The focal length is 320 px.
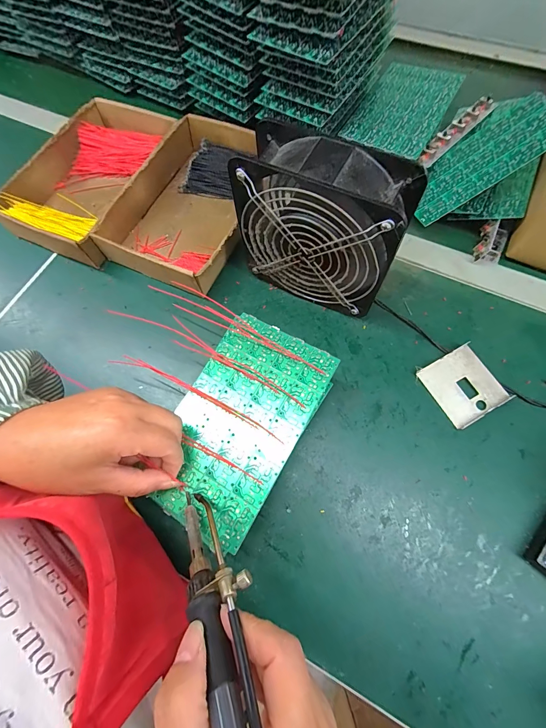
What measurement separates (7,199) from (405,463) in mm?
561

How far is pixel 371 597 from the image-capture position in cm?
27.0

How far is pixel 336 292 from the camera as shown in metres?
0.331

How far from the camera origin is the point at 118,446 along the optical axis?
0.201 meters

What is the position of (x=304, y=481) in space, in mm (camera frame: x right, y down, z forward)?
(30, 112, 302)

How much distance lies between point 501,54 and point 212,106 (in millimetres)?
501

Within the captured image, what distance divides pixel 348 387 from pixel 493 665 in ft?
0.820

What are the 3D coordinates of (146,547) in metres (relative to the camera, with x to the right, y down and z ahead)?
(-0.103, 0.149, 0.257)

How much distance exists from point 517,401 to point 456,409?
64mm

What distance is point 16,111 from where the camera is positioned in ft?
1.743

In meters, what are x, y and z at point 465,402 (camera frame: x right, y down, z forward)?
(0.194, 0.039, 0.319)

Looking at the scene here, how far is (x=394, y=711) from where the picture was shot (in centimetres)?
24.2

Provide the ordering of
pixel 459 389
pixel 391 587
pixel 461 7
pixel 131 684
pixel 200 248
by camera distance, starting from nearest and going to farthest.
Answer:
1. pixel 131 684
2. pixel 391 587
3. pixel 459 389
4. pixel 200 248
5. pixel 461 7

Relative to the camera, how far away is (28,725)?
149mm

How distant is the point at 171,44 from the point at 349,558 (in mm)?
692

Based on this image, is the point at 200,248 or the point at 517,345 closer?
the point at 517,345

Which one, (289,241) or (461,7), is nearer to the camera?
(289,241)

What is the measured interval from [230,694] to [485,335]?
372 millimetres

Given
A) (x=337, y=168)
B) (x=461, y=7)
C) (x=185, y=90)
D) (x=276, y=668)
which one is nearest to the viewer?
(x=276, y=668)

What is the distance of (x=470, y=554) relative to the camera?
277 mm

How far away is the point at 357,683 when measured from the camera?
250 mm

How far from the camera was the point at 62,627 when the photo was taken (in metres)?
0.183
